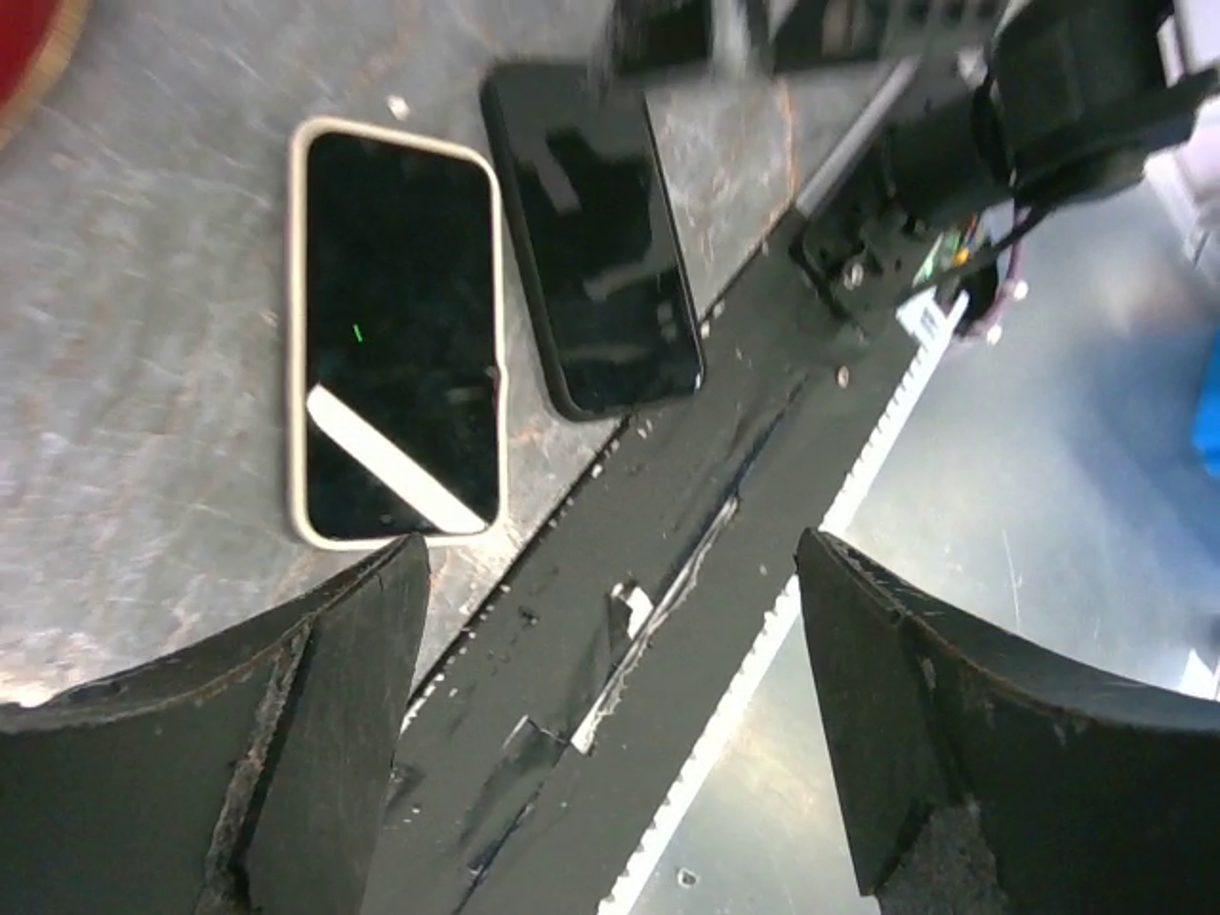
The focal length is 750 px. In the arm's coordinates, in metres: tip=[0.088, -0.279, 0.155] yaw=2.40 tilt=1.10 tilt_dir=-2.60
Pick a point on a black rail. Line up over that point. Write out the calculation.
Black rail: at (649, 572)
Going straight down, the gripper lands at: (422, 562)
Offset right in the image ≈ 0.098 m
Offset up in the image ≈ -0.004 m
Image right, in the arm's axes = (cos(yaw), sin(yaw)) = (cos(2.40), sin(2.40)) = (-0.737, 0.675)
Image up, in the arm's axes = (-sin(yaw), cos(yaw)) = (-0.675, -0.737)
Move = offset right · image right + offset up · image up = 0.098 · (-0.737, 0.675) + (-0.004) · (-0.675, -0.737) = (-0.070, 0.069) m
Goal = tip + move = (0.088, -0.279) + (-0.070, 0.069) = (0.018, -0.210) m
Distance to move = √((-0.070)² + 0.069²) = 0.098 m
Lined up before moving (within 0.02 m)? 0.098 ≥ 0.02, so no
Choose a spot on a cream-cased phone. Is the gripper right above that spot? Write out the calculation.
Cream-cased phone: at (395, 363)
Going straight down, the gripper lands at: (422, 562)
Offset right in the image ≈ -0.015 m
Offset up in the image ≈ 0.070 m
Image right, in the arm's axes = (cos(yaw), sin(yaw)) = (cos(2.40), sin(2.40)) = (-0.737, 0.675)
Image up, in the arm's axes = (-sin(yaw), cos(yaw)) = (-0.675, -0.737)
Move = offset right · image right + offset up · image up = -0.015 · (-0.737, 0.675) + 0.070 · (-0.675, -0.737) = (-0.036, -0.062) m
Goal = tip + move = (0.088, -0.279) + (-0.036, -0.062) = (0.052, -0.341) m
Distance to move = √((-0.036)² + (-0.062)²) = 0.072 m
Lined up (within 0.02 m)? 0.072 ≥ 0.02, so no
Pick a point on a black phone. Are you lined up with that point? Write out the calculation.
Black phone: at (591, 239)
Going straight down, the gripper lands at: (422, 562)
Offset right in the image ≈ 0.062 m
Offset up in the image ≈ 0.134 m
Image right, in the arm's axes = (cos(yaw), sin(yaw)) = (cos(2.40), sin(2.40)) = (-0.737, 0.675)
Image up, in the arm's axes = (-sin(yaw), cos(yaw)) = (-0.675, -0.737)
Move = offset right · image right + offset up · image up = 0.062 · (-0.737, 0.675) + 0.134 · (-0.675, -0.737) = (-0.136, -0.057) m
Goal = tip + move = (0.088, -0.279) + (-0.136, -0.057) = (-0.048, -0.336) m
Distance to move = √((-0.136)² + (-0.057)²) = 0.147 m
Lined up (within 0.02 m)? 0.147 ≥ 0.02, so no
